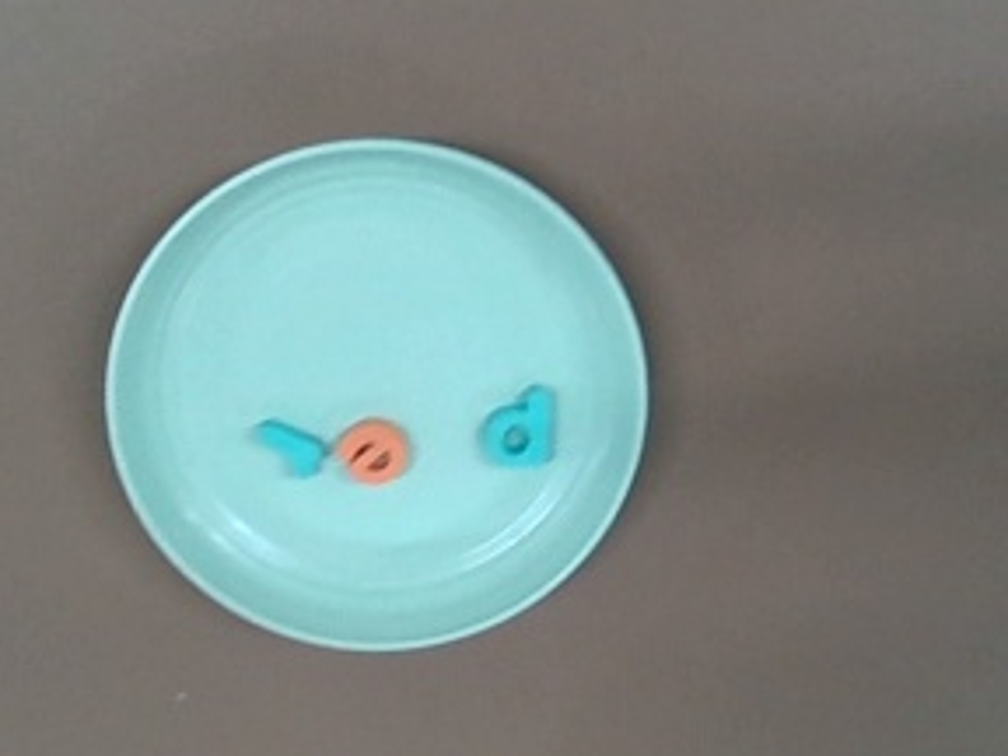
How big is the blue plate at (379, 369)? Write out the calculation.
True span ≈ 19.9 cm
Edge pixels: (106, 395), (645, 395)
Span in pixels = 645 - 106 = 539 px
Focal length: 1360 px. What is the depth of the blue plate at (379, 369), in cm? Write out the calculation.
Distance from the camera = focal length * true span / span in pixels = 1360 * 19.9 / 539 = 50.2 cm
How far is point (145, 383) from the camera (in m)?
0.505
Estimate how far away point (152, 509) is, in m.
0.511
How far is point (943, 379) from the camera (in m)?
0.533
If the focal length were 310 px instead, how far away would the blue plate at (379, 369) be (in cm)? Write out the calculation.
Distance from the camera = focal length * true span / span in pixels = 310 * 19.9 / 539 = 11.4 cm
